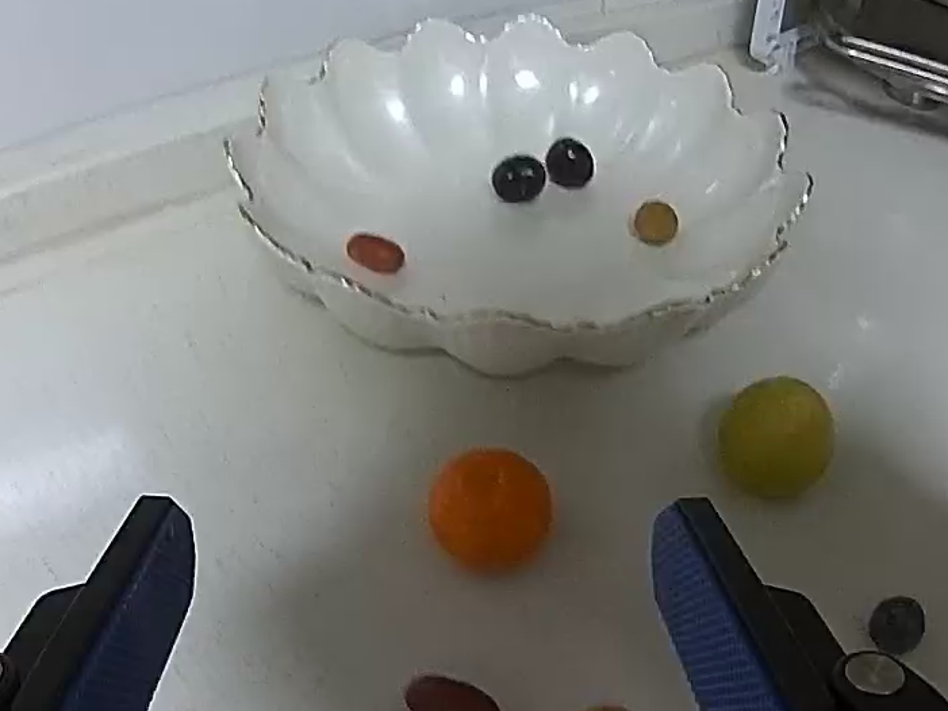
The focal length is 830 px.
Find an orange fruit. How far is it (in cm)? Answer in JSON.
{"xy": [487, 508], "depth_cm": 28.1}
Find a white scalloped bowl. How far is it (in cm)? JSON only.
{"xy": [390, 142], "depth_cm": 48.8}
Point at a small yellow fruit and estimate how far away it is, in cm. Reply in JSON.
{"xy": [772, 435], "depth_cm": 29.5}
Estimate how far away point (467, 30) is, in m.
0.541
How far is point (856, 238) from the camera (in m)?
0.445
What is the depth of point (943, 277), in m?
0.416
